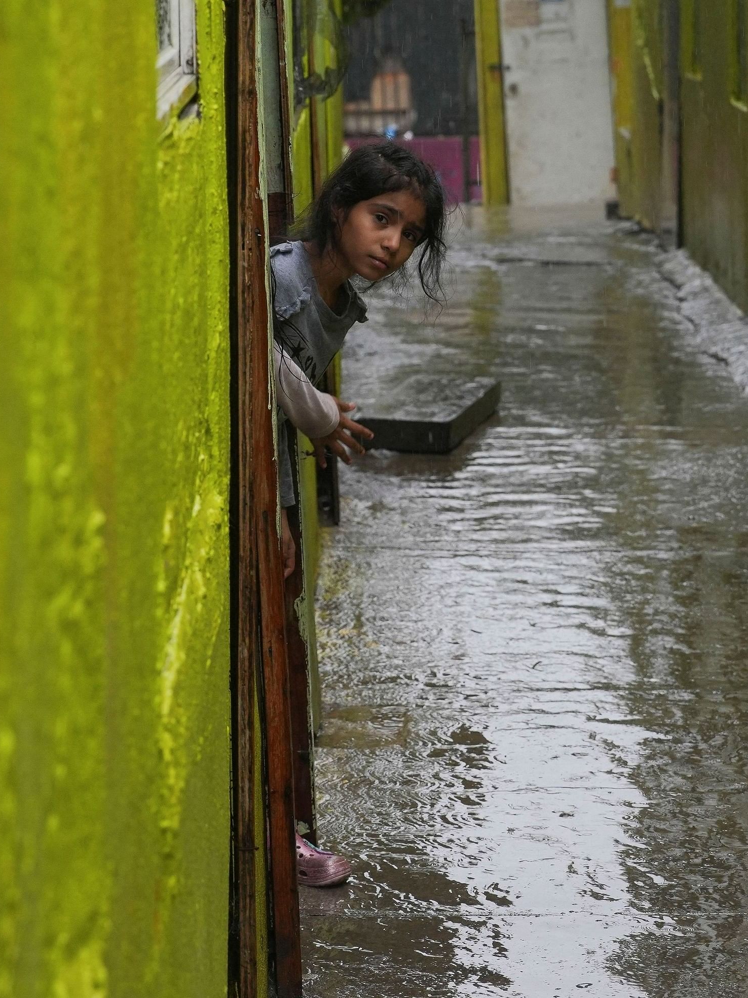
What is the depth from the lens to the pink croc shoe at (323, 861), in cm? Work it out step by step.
Opposite edges: (296, 864), (351, 864)
Real size across the line of sight ≈ 11.6 cm
Size in pixels = 351 - 296 = 55 px
Focal length ≈ 2000 px
Distance from the camera = focal length × real size / size in pixels = 2000 × 11.6 / 55 = 421.8 cm
